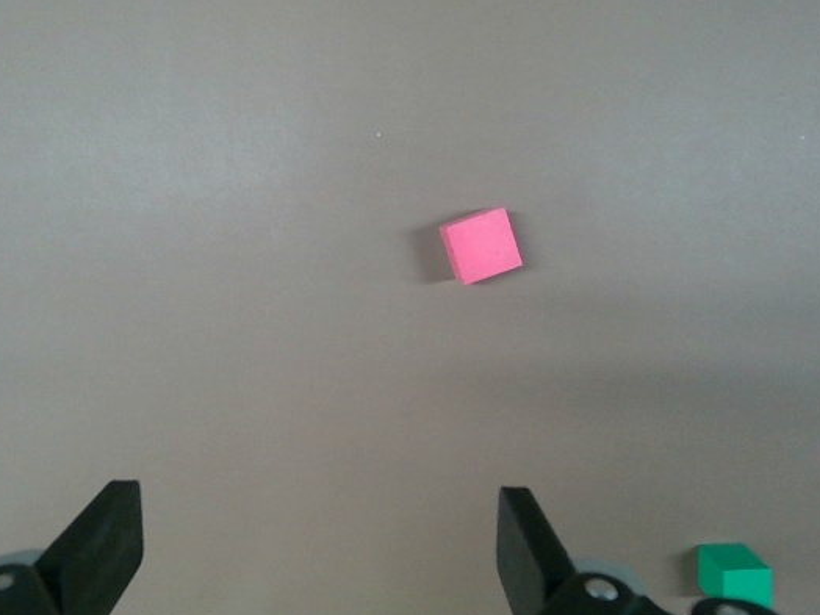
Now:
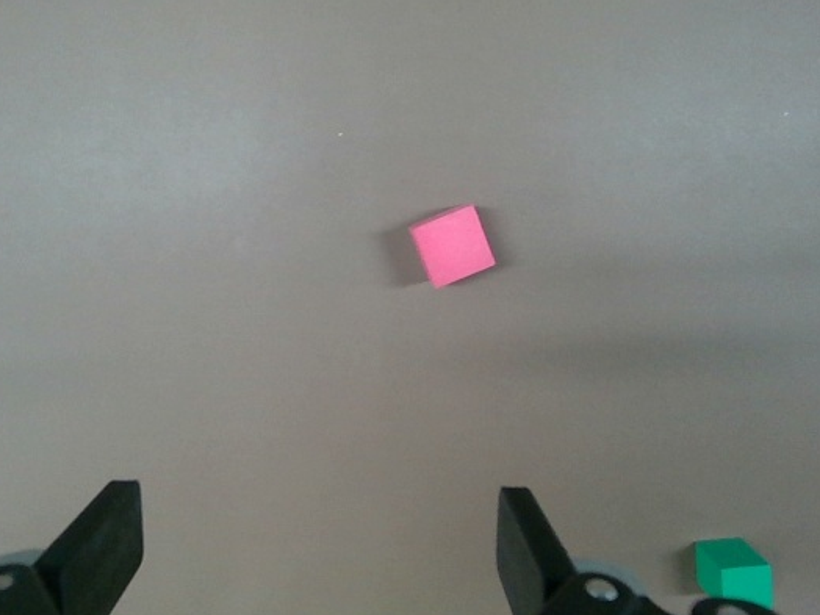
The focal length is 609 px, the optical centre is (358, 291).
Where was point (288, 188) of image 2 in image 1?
[326, 183]
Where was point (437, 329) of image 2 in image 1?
[461, 326]
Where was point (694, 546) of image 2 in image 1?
[696, 550]
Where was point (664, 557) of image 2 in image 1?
[666, 560]
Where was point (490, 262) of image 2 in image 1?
[518, 262]
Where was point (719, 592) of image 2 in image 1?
[720, 593]
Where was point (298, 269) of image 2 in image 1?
[330, 262]
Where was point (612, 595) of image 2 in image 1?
on the gripper
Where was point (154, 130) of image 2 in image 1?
[200, 121]
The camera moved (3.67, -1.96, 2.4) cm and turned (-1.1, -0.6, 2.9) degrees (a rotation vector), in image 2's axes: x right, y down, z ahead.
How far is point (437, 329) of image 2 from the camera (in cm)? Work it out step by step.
Same point in image 1: (461, 326)
Lens distortion: small
With the camera's turn undone = (461, 326) rotated by (1.1, 0.6, -2.9) degrees = (469, 309)
Shift in x = 469 − 437 = 32 px
Pixels from centre = 469 − 358 = 111 px
Depth = (focal length × move right − pixels from centre × move ahead) / shift = (609 × 3.67 − 111 × 2.4) / 32 = (2235.03 − 266.4) / 32 = 1968.63 / 32 = 61.5 cm
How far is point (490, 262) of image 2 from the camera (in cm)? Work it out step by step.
Same point in image 1: (518, 262)
Lens distortion: small
With the camera's turn undone = (518, 262) rotated by (1.1, 0.6, -2.9) degrees = (523, 242)
Shift in x = 523 − 490 = 33 px
Pixels from centre = 523 − 358 = 165 px
Depth = (focal length × move right − pixels from centre × move ahead) / shift = (609 × 3.67 − 165 × 2.4) / 33 = (2235.03 − 396) / 33 = 1839.03 / 33 = 55.7 cm
